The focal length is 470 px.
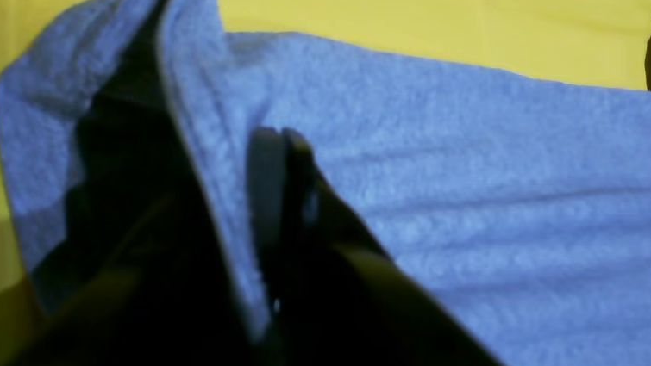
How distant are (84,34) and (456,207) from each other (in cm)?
14.2

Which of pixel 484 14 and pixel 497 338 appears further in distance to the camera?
pixel 484 14

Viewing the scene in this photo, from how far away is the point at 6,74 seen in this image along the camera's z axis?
0.107 metres

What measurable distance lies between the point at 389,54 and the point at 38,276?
0.463ft

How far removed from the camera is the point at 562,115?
250 millimetres

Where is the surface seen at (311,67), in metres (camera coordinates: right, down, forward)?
(-0.005, -0.038, 0.157)

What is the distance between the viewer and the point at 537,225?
8.46 inches

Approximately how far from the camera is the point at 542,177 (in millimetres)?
228

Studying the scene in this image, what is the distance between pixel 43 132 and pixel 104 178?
19 millimetres

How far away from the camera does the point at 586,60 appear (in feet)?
1.034

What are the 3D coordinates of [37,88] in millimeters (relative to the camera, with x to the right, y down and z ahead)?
(-72, -24, 108)

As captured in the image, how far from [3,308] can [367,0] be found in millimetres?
176

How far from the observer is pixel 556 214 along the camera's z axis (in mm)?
223

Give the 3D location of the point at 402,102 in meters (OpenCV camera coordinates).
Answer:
(0.028, -0.030, 0.184)

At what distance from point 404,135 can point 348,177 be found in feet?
0.115

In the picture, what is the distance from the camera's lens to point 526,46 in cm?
27.5

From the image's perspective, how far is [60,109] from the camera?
11.0 centimetres

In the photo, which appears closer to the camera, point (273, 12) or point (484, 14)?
point (273, 12)

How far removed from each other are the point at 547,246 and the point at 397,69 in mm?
104

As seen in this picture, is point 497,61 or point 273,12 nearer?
point 273,12

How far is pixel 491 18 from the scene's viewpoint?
261mm
